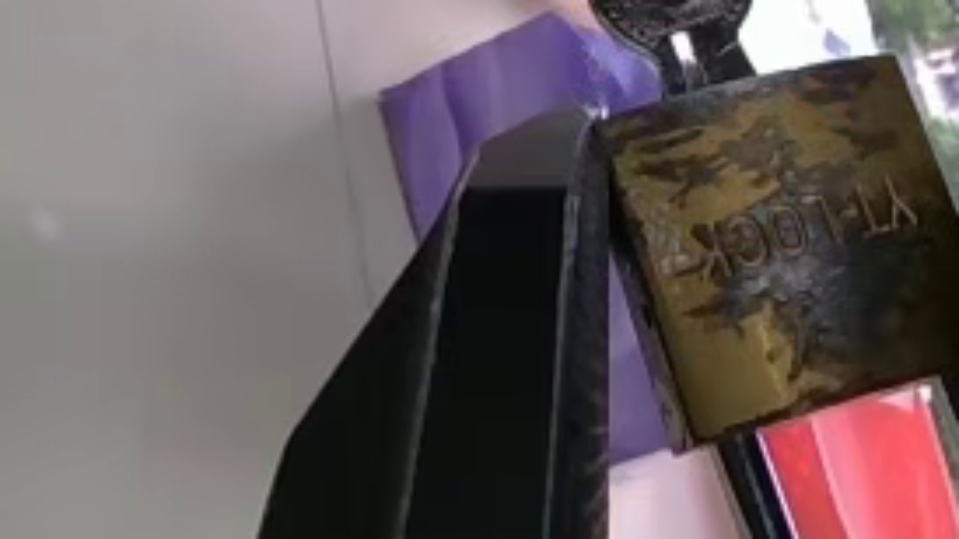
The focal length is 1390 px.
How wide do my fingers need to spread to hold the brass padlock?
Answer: 0.9 inches
